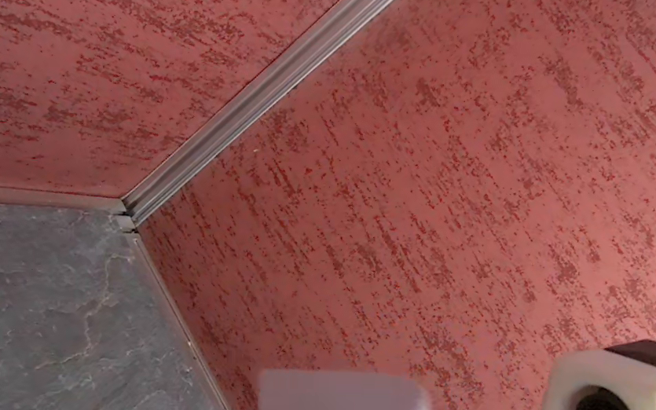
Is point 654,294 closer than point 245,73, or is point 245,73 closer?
point 654,294

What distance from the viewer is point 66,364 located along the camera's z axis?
539 mm

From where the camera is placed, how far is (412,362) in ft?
2.322

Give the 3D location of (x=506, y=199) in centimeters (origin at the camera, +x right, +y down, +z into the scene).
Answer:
(22.8, -0.4, 68.0)

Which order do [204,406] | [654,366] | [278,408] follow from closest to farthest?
[278,408], [654,366], [204,406]

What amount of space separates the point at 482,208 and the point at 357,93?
226 mm

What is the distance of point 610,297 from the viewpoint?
0.633 meters

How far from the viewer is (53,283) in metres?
0.591

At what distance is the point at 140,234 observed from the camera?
0.865m

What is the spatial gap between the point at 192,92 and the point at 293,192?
0.186m

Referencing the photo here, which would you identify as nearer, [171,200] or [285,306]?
[285,306]

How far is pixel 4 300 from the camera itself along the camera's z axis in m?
0.526

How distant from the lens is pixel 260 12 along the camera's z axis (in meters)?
0.653

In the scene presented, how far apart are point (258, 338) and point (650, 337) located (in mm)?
521

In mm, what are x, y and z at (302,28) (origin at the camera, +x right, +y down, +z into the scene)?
(-34, -213, 738)

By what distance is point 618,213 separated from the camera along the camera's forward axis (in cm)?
63.6

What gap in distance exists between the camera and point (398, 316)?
2.354 ft

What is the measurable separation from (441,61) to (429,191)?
0.516 ft

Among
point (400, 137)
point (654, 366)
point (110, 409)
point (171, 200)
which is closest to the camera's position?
point (654, 366)

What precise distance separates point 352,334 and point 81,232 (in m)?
0.380

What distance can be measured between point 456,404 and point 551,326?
157mm

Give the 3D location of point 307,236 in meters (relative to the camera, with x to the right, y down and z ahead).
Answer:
(-0.030, 0.046, 0.768)
